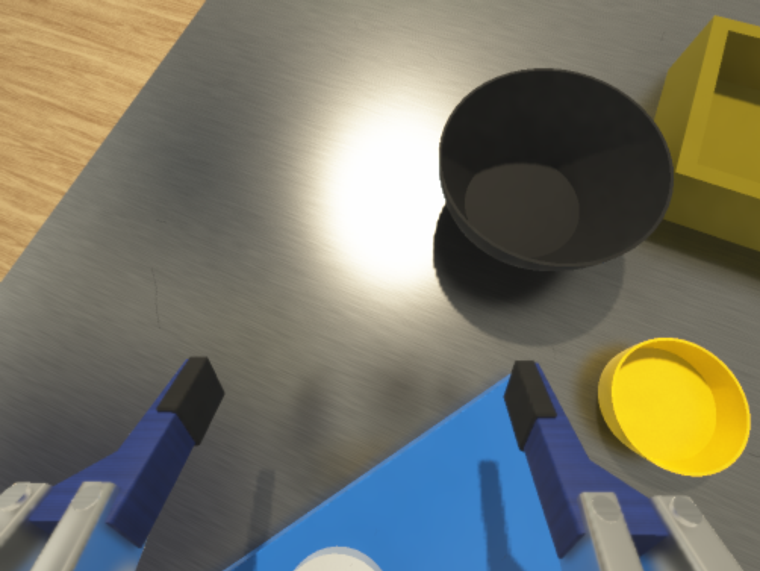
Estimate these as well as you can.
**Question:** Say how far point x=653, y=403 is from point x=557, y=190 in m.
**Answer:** 0.11

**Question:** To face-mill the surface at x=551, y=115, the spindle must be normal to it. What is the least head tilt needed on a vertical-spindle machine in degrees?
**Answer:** 65

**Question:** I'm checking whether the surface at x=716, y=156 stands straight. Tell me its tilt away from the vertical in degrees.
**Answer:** 90

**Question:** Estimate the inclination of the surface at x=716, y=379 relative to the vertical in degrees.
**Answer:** 11

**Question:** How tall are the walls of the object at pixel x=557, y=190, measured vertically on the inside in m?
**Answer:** 0.04

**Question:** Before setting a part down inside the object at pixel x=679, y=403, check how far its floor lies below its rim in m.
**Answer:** 0.01

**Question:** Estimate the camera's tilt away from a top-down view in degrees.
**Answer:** 17

